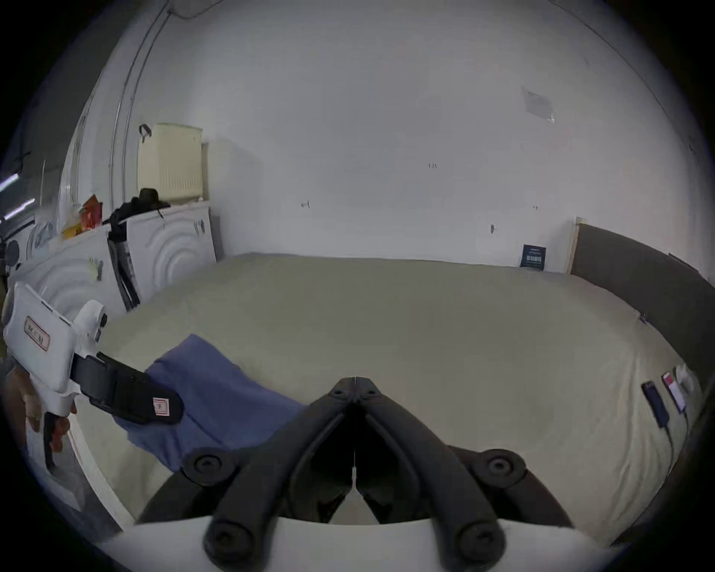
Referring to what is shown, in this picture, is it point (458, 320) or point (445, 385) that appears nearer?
point (445, 385)

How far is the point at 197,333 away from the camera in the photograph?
402 mm

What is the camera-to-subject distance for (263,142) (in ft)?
3.007

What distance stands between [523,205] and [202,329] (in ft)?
4.699

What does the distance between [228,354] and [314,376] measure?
185 mm

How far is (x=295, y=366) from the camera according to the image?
0.339 m

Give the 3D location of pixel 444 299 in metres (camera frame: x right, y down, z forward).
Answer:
(0.251, 0.039, 0.578)

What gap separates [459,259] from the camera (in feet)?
3.331

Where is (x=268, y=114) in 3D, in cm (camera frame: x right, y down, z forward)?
(-49.0, -94.5, 84.4)

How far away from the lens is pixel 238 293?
2.023 feet

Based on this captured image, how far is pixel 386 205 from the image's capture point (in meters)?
0.974

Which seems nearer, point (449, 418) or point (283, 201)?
point (449, 418)

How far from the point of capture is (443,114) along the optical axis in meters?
0.744

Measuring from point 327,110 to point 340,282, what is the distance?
0.881m

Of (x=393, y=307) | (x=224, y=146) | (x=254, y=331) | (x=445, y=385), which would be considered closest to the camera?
(x=445, y=385)

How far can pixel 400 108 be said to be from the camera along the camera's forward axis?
767mm

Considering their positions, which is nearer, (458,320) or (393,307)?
(458,320)

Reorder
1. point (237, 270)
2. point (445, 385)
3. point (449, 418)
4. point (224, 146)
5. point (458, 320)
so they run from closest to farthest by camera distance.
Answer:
point (449, 418), point (445, 385), point (458, 320), point (237, 270), point (224, 146)

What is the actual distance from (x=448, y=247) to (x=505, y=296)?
47.3 cm

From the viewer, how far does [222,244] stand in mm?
1200

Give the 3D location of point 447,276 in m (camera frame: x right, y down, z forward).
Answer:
(0.346, -0.038, 0.770)

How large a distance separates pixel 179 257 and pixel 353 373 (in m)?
1.060

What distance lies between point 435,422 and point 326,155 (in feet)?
3.640
